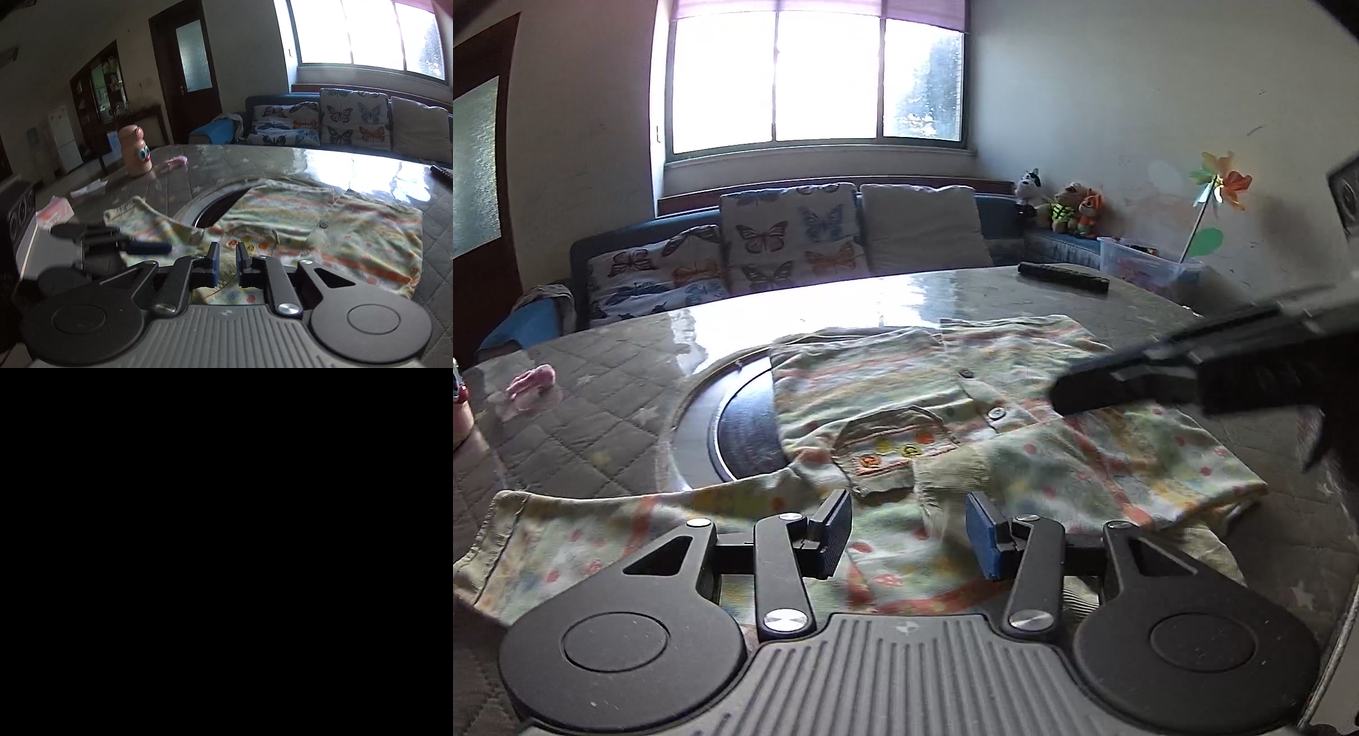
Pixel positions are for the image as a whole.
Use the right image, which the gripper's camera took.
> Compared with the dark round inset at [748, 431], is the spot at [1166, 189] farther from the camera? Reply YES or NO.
YES
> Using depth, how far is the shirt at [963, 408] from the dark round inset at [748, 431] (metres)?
Close to 0.164 metres.
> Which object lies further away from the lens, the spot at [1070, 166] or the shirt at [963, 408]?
My answer is the spot at [1070, 166].
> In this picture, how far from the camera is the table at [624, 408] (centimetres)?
Close to 31.0 centimetres.
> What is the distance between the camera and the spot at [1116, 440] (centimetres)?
About 27.4 centimetres.
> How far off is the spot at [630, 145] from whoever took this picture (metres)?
About 1.321 metres from the camera.
